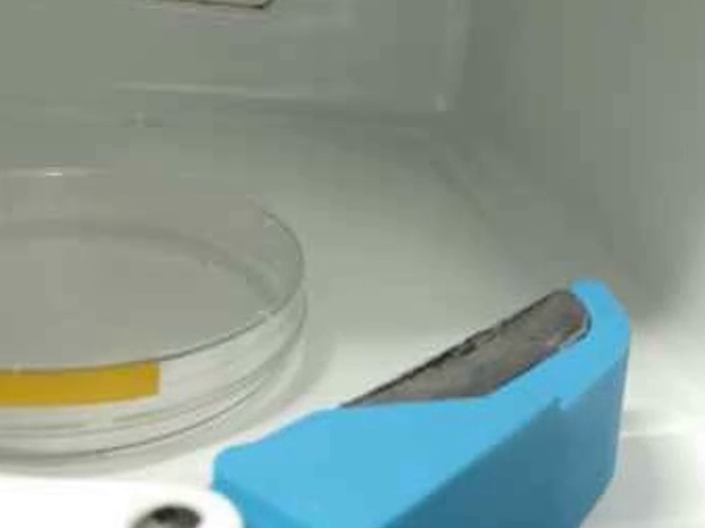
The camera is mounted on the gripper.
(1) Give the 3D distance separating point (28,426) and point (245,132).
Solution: roughly 21.1 cm
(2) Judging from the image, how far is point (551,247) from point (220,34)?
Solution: The distance is about 17.5 cm.
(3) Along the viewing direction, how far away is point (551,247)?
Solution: I'd estimate 28.4 cm.
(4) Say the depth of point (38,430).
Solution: I'd say 17.2 cm.
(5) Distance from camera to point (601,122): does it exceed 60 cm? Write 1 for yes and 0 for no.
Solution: 0
